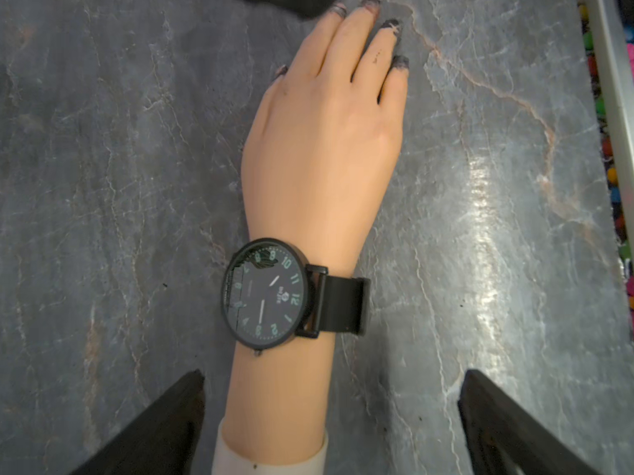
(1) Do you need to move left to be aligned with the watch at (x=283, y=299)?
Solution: yes
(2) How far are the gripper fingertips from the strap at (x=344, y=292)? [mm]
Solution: about 37 millimetres
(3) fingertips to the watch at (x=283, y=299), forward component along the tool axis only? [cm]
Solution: about 2.7 centimetres
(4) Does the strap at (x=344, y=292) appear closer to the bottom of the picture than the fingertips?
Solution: no
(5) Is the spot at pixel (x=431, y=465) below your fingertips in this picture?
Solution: yes
